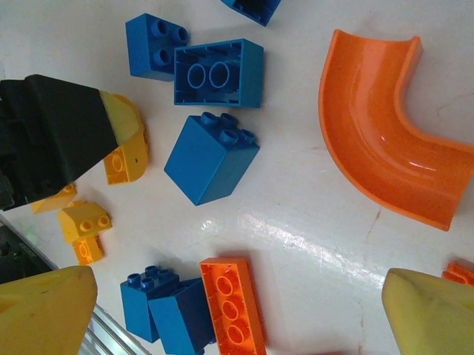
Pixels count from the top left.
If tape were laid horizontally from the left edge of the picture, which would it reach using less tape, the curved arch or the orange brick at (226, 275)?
The orange brick
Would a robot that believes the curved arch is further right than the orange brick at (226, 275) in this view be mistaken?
No
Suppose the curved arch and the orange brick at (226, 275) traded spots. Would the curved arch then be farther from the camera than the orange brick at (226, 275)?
Yes
